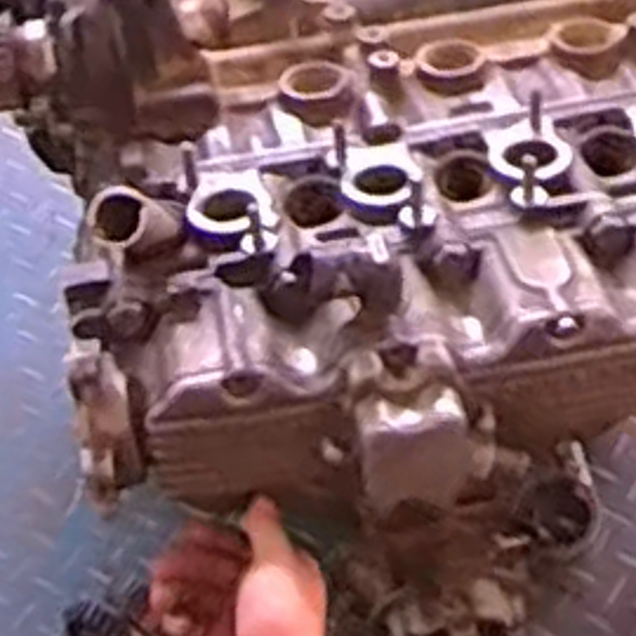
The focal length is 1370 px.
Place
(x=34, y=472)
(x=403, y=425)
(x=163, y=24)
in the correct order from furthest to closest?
1. (x=34, y=472)
2. (x=163, y=24)
3. (x=403, y=425)

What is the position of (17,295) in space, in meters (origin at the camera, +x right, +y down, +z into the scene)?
(-0.270, -0.020, 1.244)

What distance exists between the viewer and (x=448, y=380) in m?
0.739

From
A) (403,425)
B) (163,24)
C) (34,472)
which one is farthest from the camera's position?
(34,472)

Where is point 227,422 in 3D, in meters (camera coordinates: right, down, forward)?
(-0.049, 0.056, 0.740)

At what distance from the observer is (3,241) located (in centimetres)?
127.1

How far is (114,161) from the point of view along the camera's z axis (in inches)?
34.38

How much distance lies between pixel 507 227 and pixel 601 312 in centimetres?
8.4

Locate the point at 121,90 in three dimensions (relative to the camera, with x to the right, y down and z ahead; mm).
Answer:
(-126, -146, 880)

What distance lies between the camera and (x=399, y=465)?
2.453 ft

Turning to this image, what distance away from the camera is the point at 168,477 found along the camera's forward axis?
0.761 meters

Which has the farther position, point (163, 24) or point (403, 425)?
point (163, 24)

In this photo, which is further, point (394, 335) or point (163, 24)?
point (163, 24)

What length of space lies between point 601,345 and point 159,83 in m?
0.356

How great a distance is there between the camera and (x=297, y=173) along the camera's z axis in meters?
0.862

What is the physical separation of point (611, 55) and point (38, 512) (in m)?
0.580

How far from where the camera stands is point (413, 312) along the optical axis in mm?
758

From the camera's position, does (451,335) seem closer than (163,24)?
Yes

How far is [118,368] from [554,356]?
0.240 meters

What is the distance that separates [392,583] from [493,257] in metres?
0.279

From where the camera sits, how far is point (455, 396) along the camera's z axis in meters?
0.737

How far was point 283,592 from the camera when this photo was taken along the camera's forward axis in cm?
70.7

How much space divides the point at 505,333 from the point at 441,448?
0.072m
